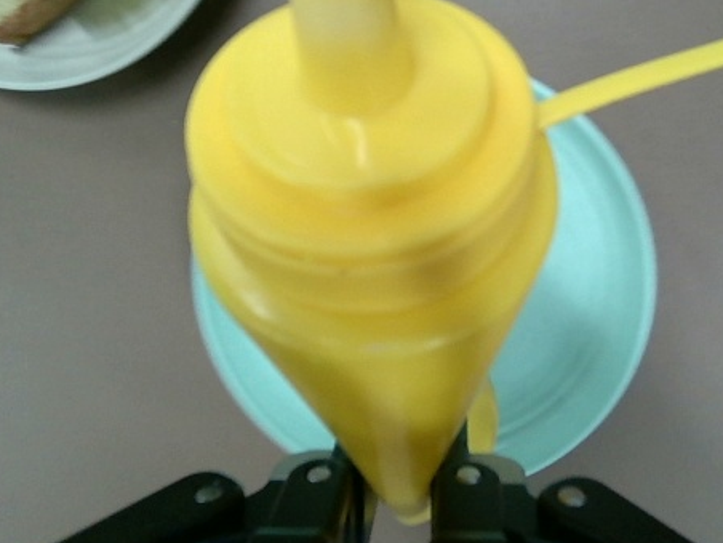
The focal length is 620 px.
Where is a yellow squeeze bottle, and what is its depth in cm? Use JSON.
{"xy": [373, 197], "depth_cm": 7.2}
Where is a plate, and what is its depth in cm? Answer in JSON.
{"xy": [131, 13], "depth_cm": 26.4}
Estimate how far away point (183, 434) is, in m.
0.318
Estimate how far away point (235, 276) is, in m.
0.077
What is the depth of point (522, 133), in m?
0.076
